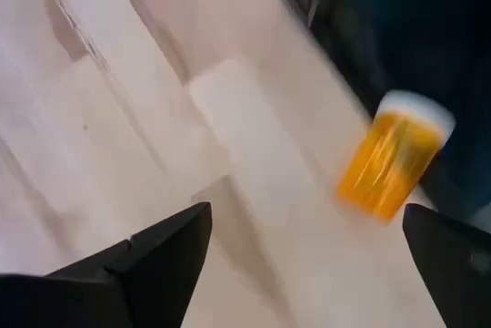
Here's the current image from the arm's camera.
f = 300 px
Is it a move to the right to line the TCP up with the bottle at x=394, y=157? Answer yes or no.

yes

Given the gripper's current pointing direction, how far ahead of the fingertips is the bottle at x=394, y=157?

7.7 centimeters or so.

